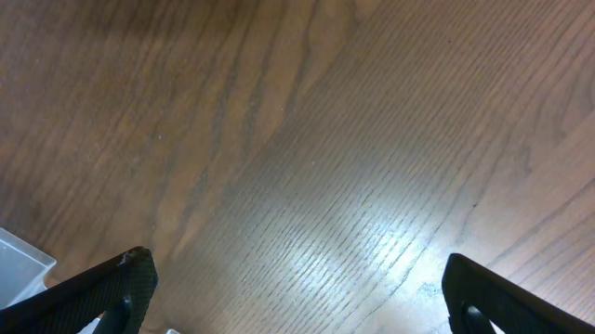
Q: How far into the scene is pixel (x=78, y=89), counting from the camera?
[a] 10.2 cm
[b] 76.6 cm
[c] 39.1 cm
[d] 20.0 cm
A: d
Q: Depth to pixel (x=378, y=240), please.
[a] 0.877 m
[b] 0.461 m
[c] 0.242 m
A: c
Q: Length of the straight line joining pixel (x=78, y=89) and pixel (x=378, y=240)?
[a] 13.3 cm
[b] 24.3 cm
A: b
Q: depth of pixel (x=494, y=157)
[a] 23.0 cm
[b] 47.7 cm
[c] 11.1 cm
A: a
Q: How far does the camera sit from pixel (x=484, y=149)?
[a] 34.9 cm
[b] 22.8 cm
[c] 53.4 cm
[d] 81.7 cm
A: b
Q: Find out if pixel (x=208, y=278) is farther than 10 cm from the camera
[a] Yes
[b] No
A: a
